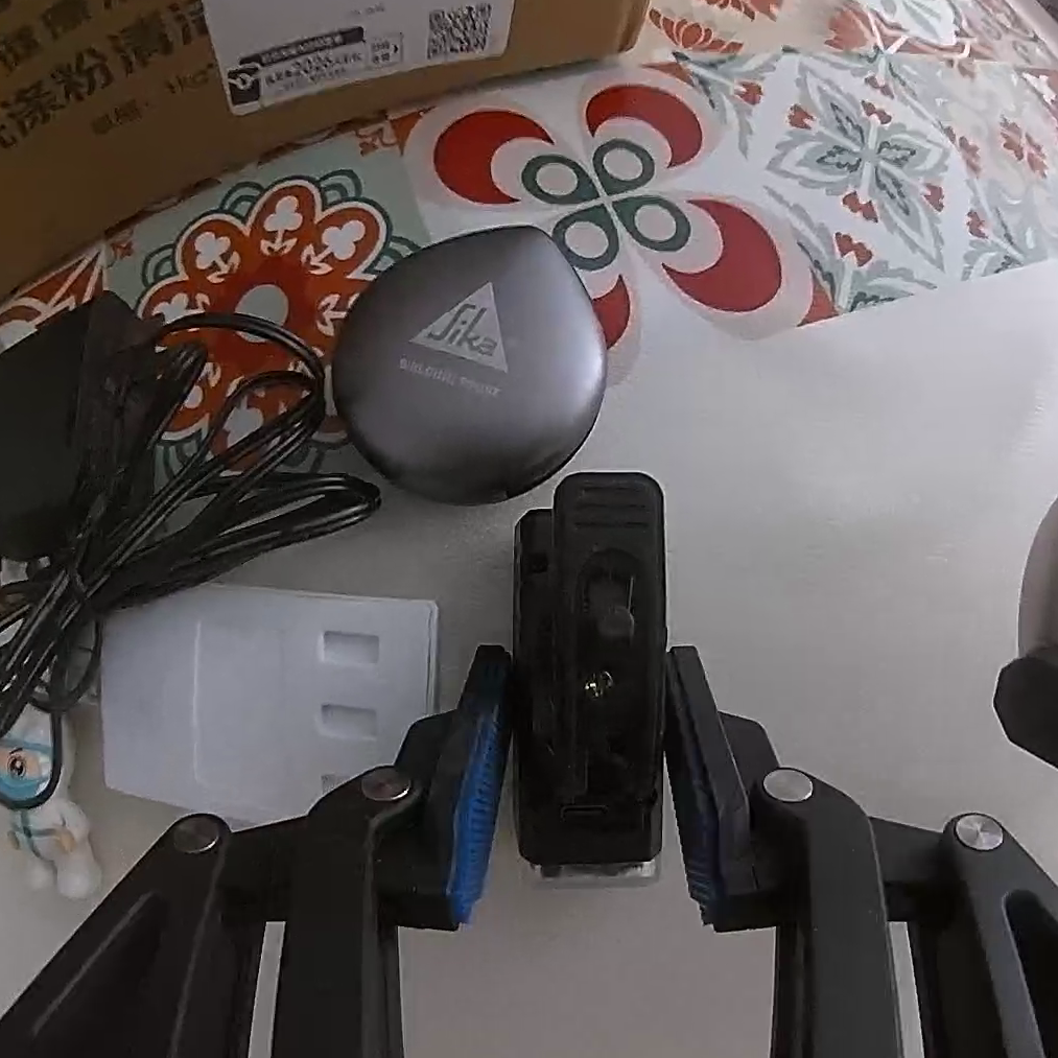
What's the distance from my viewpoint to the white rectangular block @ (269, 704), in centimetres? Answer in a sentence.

The white rectangular block @ (269, 704) is at a depth of 10.8 cm.

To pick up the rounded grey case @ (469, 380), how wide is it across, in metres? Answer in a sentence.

The estimated width of the rounded grey case @ (469, 380) is 0.052 m.

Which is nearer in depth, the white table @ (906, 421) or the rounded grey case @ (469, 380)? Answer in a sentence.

In the comparison between the white table @ (906, 421) and the rounded grey case @ (469, 380), the closer to the camera is the rounded grey case.

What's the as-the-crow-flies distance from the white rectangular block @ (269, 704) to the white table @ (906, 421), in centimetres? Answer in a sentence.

The actual distance between the white rectangular block @ (269, 704) and the white table @ (906, 421) is close to 16.1 cm.

